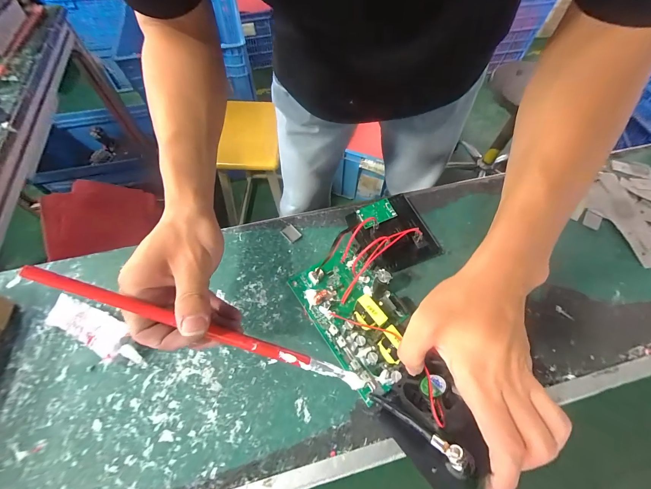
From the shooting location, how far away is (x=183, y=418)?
10.22 inches

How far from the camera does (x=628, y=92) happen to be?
0.21m

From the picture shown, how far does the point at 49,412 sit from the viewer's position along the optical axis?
26.3 cm

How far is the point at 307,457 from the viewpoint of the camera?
247 millimetres

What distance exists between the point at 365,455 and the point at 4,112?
719 millimetres

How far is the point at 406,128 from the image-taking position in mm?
547

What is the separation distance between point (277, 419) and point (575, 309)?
13.53 inches

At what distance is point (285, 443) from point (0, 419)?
270 mm

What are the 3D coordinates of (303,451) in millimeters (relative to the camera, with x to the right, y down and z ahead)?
(-20, 186, 249)

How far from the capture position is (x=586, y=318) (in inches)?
11.99

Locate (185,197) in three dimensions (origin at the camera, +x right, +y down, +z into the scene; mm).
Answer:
(-124, -41, 245)

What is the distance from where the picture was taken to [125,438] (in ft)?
0.83

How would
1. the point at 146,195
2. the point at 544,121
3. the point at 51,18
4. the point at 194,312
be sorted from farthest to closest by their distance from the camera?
the point at 146,195 > the point at 51,18 > the point at 544,121 > the point at 194,312

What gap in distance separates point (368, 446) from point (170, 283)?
0.741ft

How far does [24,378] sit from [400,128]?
0.65 m

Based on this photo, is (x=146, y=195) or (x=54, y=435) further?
(x=146, y=195)

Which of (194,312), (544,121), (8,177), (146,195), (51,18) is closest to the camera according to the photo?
(194,312)

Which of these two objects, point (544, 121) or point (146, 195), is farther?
point (146, 195)

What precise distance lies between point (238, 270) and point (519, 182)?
30.1 cm

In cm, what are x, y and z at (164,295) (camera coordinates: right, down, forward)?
(-12.8, 4.1, 22.0)

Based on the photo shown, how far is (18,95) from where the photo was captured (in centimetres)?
47.8

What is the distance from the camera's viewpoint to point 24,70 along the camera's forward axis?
0.51m
